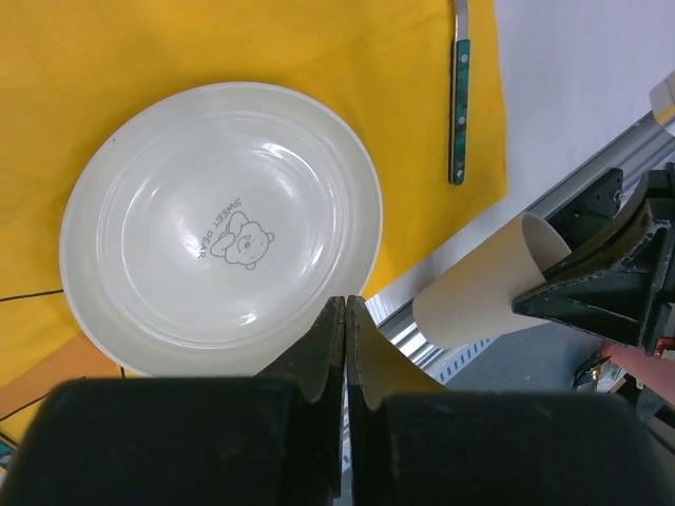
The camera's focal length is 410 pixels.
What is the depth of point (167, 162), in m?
0.224
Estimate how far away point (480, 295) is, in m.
0.329
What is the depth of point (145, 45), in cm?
20.3
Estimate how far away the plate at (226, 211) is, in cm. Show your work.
True span ~ 19.0 cm
Opposite edges: (84, 330), (348, 126)
Apparent span = sqrt((348 - 84)**2 + (330 - 126)**2) = 334 px
Depth = focal length * true span / apparent span = 410 * 19.0 / 334 = 23.3 cm
